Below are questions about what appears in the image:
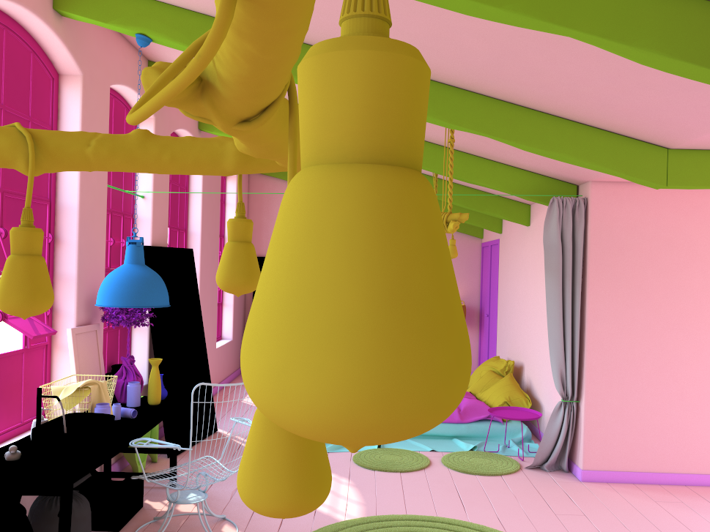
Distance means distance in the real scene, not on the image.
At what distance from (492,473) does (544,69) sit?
4116 mm

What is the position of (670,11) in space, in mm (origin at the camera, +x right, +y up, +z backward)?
(1275, 1032, -2639)

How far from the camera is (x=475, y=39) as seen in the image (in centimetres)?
374

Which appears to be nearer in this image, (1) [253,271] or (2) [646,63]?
(1) [253,271]

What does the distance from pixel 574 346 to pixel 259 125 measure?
6.20 metres

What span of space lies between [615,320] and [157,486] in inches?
180

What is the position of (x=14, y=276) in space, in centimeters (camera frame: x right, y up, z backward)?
(-63, -2, -121)

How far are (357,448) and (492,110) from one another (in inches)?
183

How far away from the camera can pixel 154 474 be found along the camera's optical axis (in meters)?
4.79

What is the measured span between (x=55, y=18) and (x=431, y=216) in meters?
5.36

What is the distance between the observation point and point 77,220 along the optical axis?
17.3ft

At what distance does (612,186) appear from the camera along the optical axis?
633 centimetres

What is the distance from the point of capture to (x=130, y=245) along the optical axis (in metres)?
4.74

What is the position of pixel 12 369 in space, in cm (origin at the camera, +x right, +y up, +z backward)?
(-250, -75, -473)

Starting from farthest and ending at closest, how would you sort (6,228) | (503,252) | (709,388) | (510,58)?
(503,252) → (709,388) → (6,228) → (510,58)

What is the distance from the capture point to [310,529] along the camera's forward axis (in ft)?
16.3

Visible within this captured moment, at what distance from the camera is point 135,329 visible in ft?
23.1

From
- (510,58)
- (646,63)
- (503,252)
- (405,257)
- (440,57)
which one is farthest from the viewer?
(503,252)

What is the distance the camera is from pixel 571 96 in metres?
4.20

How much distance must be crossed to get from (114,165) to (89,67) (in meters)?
4.64

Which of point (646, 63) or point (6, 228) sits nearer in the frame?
point (646, 63)

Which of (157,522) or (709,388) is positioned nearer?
(157,522)

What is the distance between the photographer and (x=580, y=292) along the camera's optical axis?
6350mm
